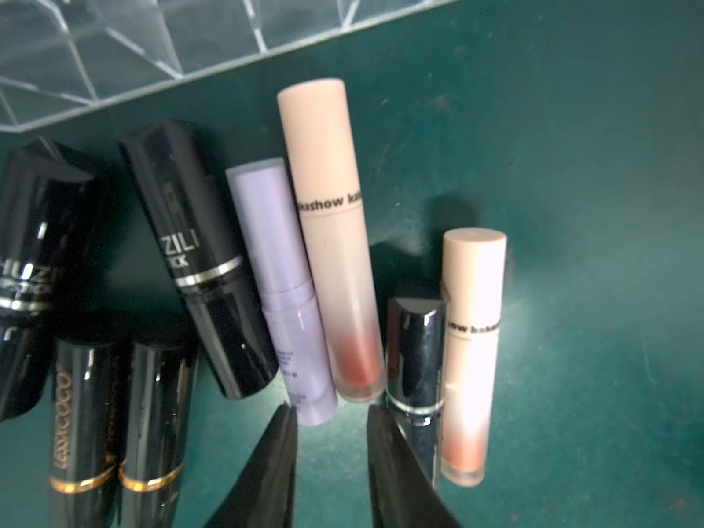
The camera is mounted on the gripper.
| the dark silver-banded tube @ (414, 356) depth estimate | 3.7 in |
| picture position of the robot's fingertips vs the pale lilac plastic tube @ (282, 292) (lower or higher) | Lower |
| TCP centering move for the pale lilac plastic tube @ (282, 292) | Left by 0.6 in; up by 1.5 in |
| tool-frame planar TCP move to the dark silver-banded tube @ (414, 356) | Right by 1.0 in; up by 0.8 in |
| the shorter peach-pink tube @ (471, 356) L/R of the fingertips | Right |
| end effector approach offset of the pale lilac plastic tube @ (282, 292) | 0.5 in |
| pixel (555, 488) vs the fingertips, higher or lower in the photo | Lower |
